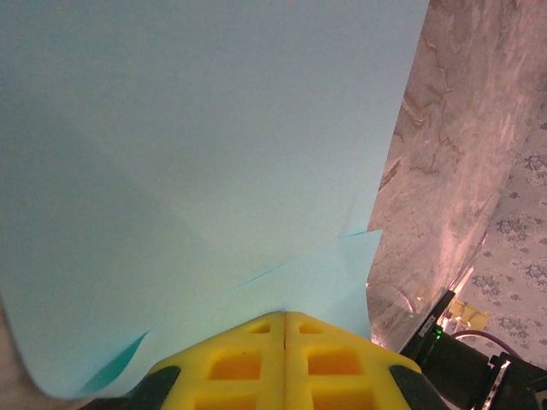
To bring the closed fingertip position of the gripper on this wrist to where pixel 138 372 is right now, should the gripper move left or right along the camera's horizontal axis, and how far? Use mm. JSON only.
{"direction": "left", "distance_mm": 27}

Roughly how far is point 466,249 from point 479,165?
19.4 centimetres

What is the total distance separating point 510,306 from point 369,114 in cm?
67.6

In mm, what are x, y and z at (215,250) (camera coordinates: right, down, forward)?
(-12, 9, 66)

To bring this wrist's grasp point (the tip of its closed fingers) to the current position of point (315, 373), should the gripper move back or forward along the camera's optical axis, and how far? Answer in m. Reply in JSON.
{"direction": "back", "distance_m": 0.021}

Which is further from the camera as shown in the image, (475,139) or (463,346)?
(463,346)

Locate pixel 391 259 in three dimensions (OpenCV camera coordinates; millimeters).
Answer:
(57, 27, 166)

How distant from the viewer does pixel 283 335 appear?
7.6cm

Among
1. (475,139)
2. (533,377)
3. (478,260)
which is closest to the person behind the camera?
(475,139)

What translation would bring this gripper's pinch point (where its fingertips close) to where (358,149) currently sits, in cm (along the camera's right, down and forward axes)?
(2.2, -5.1, 0.2)

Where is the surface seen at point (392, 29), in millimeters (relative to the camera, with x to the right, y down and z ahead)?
(29, -45, 84)

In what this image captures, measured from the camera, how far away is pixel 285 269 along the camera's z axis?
0.290ft

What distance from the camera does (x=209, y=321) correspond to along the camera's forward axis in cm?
7.2

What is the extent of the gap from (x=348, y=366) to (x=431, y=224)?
0.510 feet

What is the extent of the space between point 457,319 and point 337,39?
0.523 metres

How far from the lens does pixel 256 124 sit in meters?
0.061

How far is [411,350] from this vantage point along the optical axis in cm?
34.3

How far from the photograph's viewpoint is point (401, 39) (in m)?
0.090

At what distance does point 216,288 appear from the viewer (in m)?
0.070

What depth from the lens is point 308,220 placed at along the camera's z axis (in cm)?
8.9

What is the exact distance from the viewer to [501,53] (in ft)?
0.585

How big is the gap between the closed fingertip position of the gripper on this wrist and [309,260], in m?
0.021

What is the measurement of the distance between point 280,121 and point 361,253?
7.1cm

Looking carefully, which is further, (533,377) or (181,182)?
(533,377)

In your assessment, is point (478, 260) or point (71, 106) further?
point (478, 260)

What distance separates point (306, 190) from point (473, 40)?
11.2 centimetres

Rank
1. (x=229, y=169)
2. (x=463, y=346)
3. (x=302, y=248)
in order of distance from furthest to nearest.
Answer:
(x=463, y=346) → (x=302, y=248) → (x=229, y=169)
